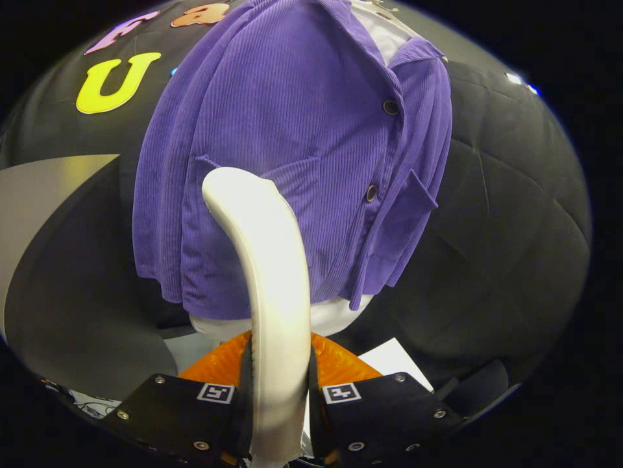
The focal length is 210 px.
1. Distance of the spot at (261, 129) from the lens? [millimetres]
169
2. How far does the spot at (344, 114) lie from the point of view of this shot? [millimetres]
192
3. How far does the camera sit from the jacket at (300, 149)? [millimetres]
198
